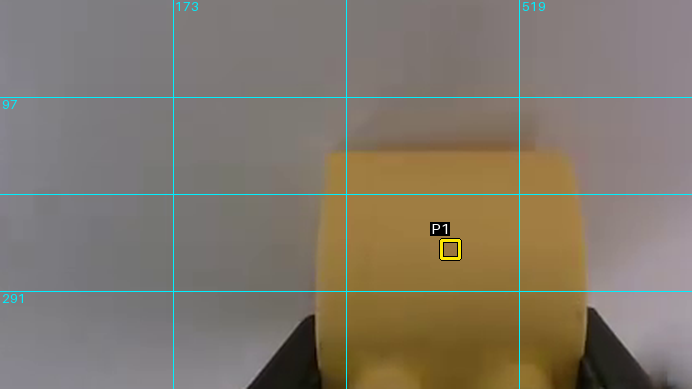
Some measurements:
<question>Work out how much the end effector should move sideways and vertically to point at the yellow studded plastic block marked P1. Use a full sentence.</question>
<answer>Getting the TCP in line with the yellow studded plastic block marked P1 takes 0.0 cm to the right and 2.5 cm up.</answer>
